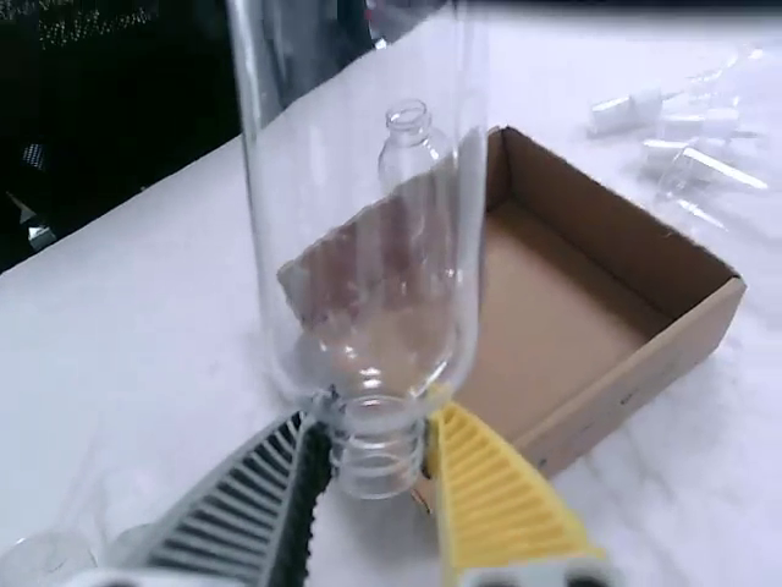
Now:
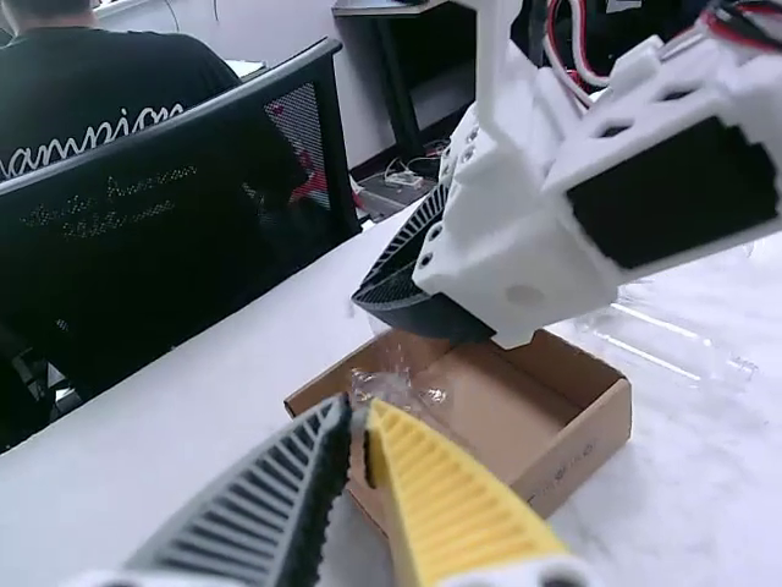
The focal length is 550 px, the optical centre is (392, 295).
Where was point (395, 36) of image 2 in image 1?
out of view
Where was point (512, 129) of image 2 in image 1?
out of view
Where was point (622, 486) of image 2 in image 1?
[697, 411]
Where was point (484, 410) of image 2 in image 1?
[524, 295]
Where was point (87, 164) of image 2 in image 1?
out of view
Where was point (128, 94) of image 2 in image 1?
out of view
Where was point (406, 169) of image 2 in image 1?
out of view
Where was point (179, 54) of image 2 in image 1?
out of view
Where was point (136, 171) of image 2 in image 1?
out of view
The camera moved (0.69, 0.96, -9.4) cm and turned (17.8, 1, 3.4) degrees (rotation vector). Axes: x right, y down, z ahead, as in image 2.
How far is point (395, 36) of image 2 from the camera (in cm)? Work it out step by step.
In image 1: out of view, so can't triangulate
Depth by eye ≈ 230.6 cm
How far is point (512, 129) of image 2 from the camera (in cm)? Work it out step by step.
In image 1: out of view, so can't triangulate
Depth by eye ≈ 13.3 cm
